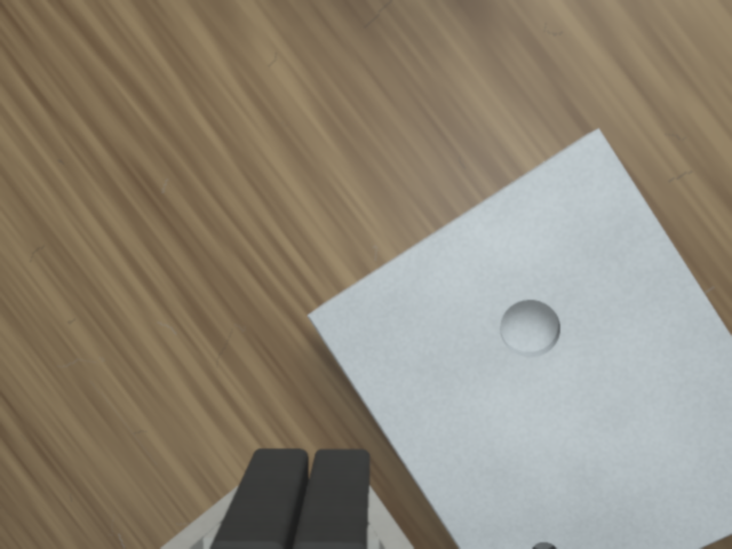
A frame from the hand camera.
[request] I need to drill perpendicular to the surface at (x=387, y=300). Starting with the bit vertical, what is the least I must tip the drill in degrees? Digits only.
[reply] 0
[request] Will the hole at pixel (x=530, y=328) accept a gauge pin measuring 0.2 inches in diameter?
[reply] Yes
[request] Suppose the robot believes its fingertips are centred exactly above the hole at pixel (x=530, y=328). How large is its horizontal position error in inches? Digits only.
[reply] 1.5
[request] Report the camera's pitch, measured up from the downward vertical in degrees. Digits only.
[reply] 13
